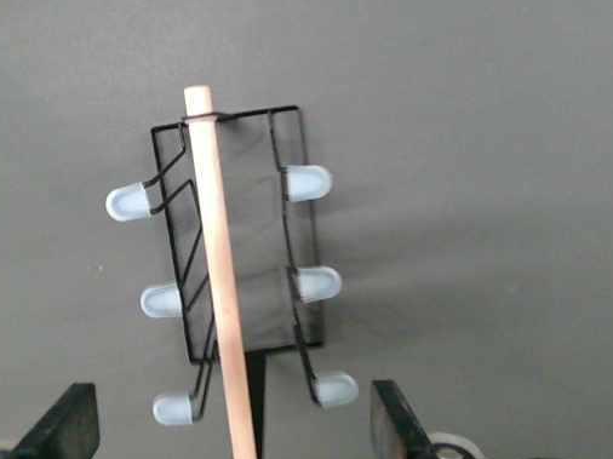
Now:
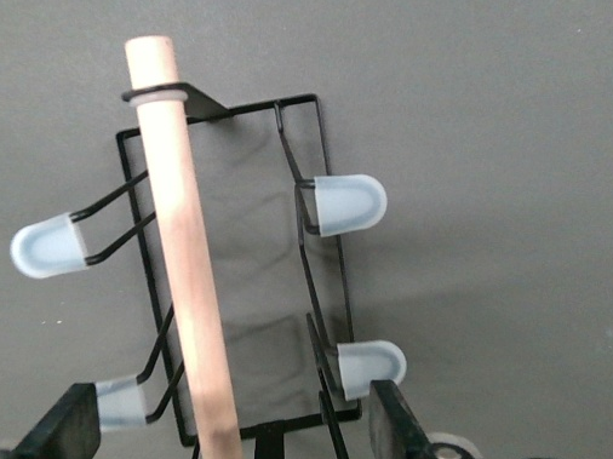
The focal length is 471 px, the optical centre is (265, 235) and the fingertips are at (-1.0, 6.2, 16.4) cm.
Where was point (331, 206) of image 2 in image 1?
[296, 184]
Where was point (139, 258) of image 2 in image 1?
[164, 222]
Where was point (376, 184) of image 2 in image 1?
[326, 173]
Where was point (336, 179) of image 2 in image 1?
[302, 168]
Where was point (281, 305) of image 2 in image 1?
[268, 260]
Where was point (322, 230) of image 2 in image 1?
[293, 199]
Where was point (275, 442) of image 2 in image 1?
[260, 361]
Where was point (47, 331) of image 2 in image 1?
[91, 275]
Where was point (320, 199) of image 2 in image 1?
[290, 180]
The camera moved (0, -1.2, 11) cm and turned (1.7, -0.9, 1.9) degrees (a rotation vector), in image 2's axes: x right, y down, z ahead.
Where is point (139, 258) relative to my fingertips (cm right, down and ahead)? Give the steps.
Match in image 1: (164, 222)
Lens distortion: small
With the camera's turn undone = (164, 222) rotated by (-1.7, 0.9, -1.9) degrees = (172, 239)
Disparity in x = 172 - 139 = 33 px
Pixels from centre = 172 - 265 = -93 px
Depth = (focal length × move right - pixels from centre × move ahead) / disparity = (471 × 0 - (-93) × 11) / 33 = (0 - (-1023)) / 33 = 1023 / 33 = 31.0 cm
Right of the camera = (x - centre x) × depth / focal length = (139 - 265) × 31.0 / 471 = -8.3 cm
Down from the camera = (y - centre y) × depth / focal length = (258 - 235) × 31.0 / 471 = 1.5 cm
Offset = (right, down, depth) - fingertips = (-8.3, 1.5, 31.0) - (-1.0, 6.2, 16.4) = (-7.3, -4.7, 14.6) cm
Is that point where the fingertips would close? no
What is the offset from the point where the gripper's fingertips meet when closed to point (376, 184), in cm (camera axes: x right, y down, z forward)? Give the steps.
Match in image 1: (326, 173)
Lens distortion: small
With the camera's turn undone = (326, 173) rotated by (-1.7, 0.9, -1.9) degrees = (331, 185)
Disparity in x = 331 - 376 = -45 px
Pixels from centre = 331 - 265 = 66 px
Depth = (focal length × move right - pixels from centre × move ahead) / disparity = (471 × 0 - 66 × 11) / (-45) = (0 - 726) / (-45) = -726 / (-45) = 16.1 cm
Right of the camera = (x - centre x) × depth / focal length = (376 - 265) × 16.1 / 471 = 3.8 cm
Down from the camera = (y - centre y) × depth / focal length = (184 - 235) × 16.1 / 471 = -1.7 cm
Offset = (right, down, depth) - fingertips = (3.8, -1.7, 16.1) - (-1.0, 6.2, 16.4) = (4.8, -7.9, -0.3) cm
Is that point where the fingertips would close? no
